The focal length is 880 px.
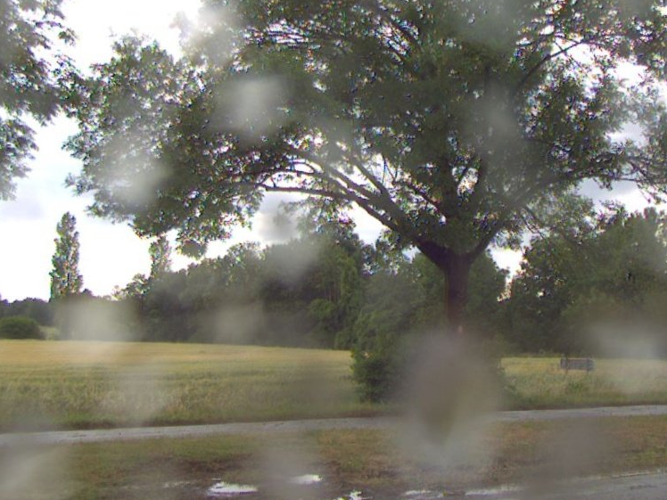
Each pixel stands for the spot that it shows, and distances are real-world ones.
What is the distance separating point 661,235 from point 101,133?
5532 cm

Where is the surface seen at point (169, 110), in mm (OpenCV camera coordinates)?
(-3331, -2705, 17960)

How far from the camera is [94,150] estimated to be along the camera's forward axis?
17956mm

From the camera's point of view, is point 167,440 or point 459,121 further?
point 459,121

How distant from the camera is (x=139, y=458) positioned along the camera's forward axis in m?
10.0

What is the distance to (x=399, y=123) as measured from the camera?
17536 mm

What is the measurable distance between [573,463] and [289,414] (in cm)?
711

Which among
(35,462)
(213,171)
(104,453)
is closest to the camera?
(35,462)

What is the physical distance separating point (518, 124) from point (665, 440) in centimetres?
1038

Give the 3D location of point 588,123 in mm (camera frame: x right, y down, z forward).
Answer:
(5845, -2785, 20515)

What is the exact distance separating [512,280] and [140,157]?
59.0m

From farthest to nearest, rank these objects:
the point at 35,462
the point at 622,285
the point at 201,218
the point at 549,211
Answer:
the point at 622,285, the point at 549,211, the point at 201,218, the point at 35,462

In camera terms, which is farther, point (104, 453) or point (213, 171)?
point (213, 171)

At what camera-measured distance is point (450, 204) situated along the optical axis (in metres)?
19.1

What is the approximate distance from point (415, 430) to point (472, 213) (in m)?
7.94

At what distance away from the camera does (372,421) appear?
44.3 feet

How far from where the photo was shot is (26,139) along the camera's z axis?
1505 cm

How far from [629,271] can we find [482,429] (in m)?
65.8

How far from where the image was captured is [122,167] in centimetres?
1835

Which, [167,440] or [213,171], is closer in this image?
[167,440]

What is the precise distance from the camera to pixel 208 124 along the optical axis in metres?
18.5

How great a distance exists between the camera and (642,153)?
66.3 feet

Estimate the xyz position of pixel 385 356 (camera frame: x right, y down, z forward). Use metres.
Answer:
(1.13, 2.24, 19.11)
